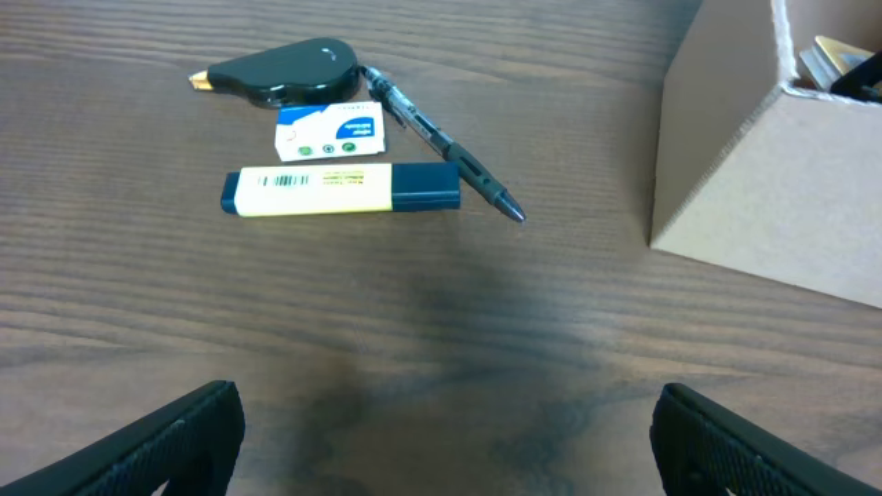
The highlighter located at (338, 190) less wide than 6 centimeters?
yes
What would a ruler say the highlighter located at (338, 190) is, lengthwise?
11.5 centimeters
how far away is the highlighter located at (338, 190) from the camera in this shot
21.5 centimeters
